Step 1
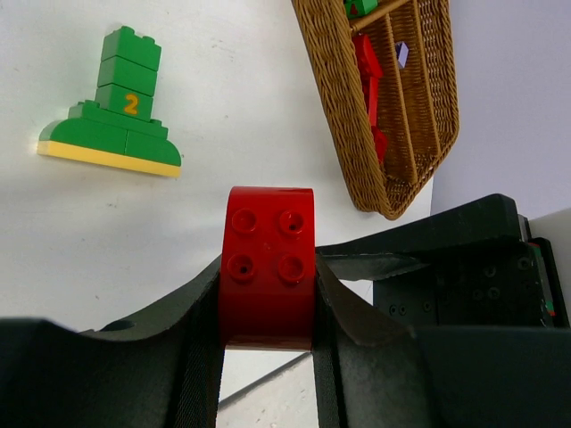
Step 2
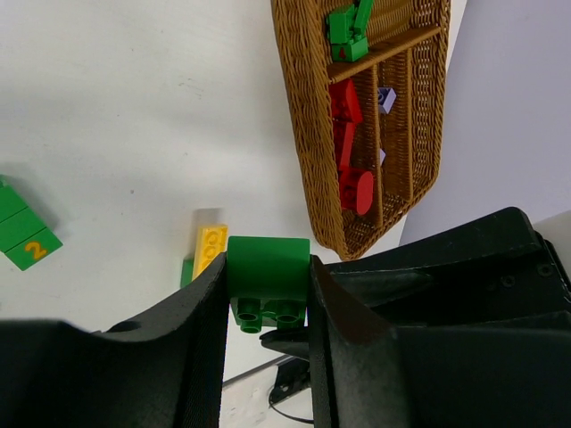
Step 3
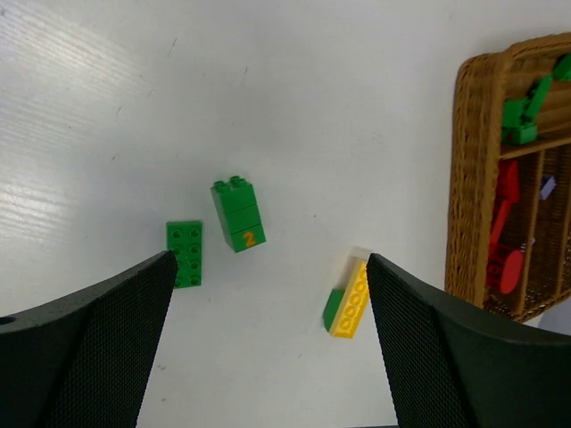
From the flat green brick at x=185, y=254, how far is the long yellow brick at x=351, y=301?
I get 196 millimetres.
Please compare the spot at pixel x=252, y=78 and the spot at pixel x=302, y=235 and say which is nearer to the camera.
Looks like the spot at pixel x=252, y=78.
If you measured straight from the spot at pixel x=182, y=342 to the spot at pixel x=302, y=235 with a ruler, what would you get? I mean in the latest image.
It comes to 167 millimetres.
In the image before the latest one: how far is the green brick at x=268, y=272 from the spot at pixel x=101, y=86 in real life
approx 240 millimetres
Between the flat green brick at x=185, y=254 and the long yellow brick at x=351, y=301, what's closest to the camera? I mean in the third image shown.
It's the flat green brick.
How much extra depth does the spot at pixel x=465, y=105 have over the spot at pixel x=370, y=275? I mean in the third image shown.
I'd say 272 millimetres.
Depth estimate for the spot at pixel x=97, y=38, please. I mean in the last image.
The depth is 257 millimetres.
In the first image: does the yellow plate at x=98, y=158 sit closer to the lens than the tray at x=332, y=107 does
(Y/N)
Y
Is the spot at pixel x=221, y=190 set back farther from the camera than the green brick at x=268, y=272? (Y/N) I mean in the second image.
Y
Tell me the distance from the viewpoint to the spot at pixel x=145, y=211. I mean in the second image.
It's 336 millimetres away.
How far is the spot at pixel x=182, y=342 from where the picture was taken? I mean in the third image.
I'd say 353 millimetres.
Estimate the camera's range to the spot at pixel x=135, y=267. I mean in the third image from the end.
Depth: 304 millimetres.
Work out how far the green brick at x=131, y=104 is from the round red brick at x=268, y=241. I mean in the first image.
195 millimetres or so.
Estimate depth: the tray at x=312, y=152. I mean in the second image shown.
Maybe 436 millimetres.
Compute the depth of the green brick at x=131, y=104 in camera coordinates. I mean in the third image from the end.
The depth is 253 millimetres.
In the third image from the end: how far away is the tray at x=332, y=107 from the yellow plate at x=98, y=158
Close to 296 millimetres.
